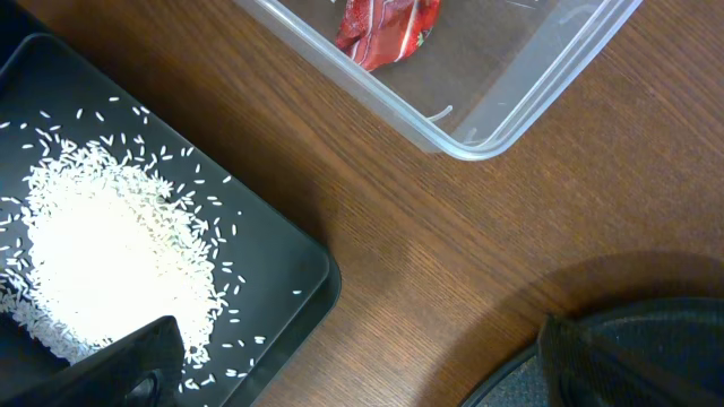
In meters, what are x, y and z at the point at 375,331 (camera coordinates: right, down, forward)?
(0.008, 0.087, 0.251)

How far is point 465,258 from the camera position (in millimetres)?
250

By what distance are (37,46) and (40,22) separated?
0.67 inches

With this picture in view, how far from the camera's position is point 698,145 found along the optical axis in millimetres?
251

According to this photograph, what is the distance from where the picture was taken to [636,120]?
0.25 m

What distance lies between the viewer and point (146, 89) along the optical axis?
243 mm

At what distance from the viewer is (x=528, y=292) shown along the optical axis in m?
0.25

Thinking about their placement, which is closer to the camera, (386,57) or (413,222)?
(386,57)

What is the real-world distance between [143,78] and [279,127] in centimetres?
9.7

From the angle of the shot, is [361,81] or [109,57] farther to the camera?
[109,57]

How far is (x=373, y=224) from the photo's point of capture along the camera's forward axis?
0.25 metres

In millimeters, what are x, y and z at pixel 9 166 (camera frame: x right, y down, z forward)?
(-231, -25, 237)

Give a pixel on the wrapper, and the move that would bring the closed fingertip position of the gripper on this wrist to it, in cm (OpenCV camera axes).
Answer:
(386, 27), offset (1.4, -13.8, 12.1)

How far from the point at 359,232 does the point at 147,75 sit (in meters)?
0.18

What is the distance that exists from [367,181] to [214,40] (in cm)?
13.8

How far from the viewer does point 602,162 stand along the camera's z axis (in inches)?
9.83

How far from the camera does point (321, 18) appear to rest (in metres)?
0.24

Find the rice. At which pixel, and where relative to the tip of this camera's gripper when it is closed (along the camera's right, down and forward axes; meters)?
(102, 260), offset (-0.172, 0.003, 0.145)

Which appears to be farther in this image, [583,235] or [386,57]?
[583,235]
